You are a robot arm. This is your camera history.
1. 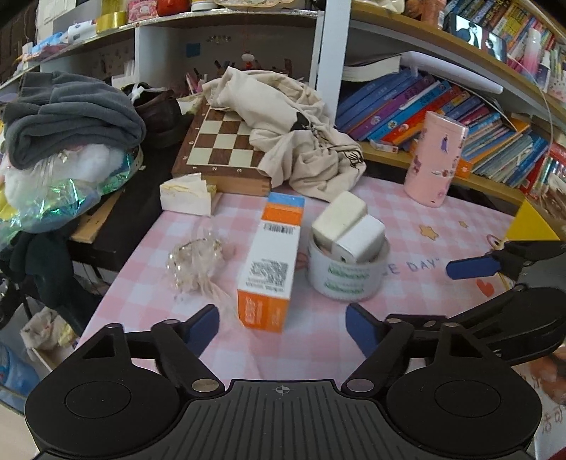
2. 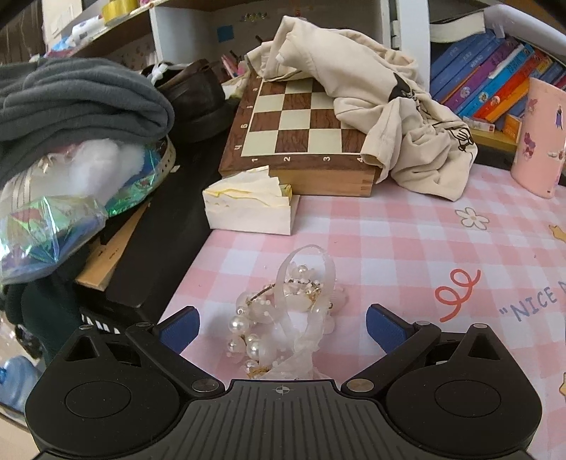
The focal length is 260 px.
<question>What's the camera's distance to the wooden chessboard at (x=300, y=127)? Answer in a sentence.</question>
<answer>The distance between the lens and the wooden chessboard at (x=300, y=127) is 0.246 metres.</answer>
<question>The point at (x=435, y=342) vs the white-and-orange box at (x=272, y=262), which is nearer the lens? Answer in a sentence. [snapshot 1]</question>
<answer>Of the point at (x=435, y=342) and the white-and-orange box at (x=272, y=262), the one in front from the camera's view is the point at (x=435, y=342).</answer>
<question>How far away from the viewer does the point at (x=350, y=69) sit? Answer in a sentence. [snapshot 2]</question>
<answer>The point at (x=350, y=69) has a depth from the camera of 0.198 metres.</answer>
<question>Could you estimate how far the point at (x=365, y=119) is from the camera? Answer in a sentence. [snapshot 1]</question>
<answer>The z-distance from the camera to the point at (x=365, y=119) is 0.502 metres.</answer>
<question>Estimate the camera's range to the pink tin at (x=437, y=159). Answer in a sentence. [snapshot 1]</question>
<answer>Looking through the camera, the pink tin at (x=437, y=159) is about 0.381 metres away.</answer>
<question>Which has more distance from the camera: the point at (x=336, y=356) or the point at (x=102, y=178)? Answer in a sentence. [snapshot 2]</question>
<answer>For the point at (x=102, y=178) versus the point at (x=336, y=356), the deeper object is the point at (x=102, y=178).</answer>
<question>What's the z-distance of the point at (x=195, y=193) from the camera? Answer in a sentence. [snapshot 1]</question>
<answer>From where the picture was taken, the point at (x=195, y=193) is about 0.328 metres away.</answer>
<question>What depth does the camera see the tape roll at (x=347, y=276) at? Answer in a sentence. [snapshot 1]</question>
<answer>The tape roll at (x=347, y=276) is at a depth of 0.233 metres.</answer>
